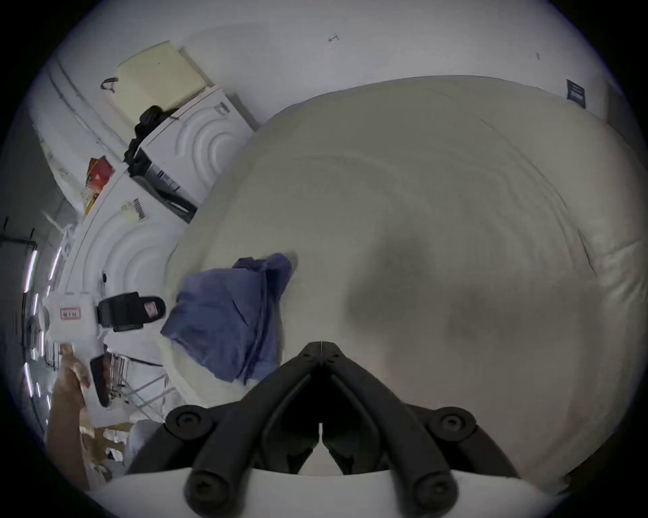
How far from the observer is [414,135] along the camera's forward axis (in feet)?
0.872

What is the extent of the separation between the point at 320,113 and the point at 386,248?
572 millimetres

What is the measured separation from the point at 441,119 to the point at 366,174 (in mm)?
219

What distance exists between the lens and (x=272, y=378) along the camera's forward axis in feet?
0.229

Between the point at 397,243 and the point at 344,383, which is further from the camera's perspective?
the point at 397,243

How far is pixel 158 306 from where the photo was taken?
22.6 cm

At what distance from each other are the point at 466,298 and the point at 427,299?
3.9 cm

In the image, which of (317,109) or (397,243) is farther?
(317,109)

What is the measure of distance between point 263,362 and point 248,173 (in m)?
0.477

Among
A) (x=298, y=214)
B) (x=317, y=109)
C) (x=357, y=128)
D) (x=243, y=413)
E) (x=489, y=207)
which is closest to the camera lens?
(x=243, y=413)

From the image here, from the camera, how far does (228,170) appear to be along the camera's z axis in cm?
59.8

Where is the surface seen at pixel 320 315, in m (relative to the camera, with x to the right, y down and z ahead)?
(-0.004, 0.060, 0.202)

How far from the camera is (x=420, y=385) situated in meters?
0.129

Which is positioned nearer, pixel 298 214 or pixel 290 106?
pixel 298 214

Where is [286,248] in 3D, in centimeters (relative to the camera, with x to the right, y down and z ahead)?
(-5.4, -1.6, 27.1)

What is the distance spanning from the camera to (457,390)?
111 mm

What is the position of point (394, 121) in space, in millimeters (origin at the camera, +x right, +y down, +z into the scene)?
(146, -287, 314)

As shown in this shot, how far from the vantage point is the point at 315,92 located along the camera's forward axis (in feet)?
2.379

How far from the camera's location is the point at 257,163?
1.609 feet

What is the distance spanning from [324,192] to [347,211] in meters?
0.065

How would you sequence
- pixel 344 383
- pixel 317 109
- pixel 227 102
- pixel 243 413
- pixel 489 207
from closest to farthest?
pixel 243 413, pixel 344 383, pixel 489 207, pixel 317 109, pixel 227 102

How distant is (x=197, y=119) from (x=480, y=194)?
3.264ft

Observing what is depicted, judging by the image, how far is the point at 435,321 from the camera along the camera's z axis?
0.148 m
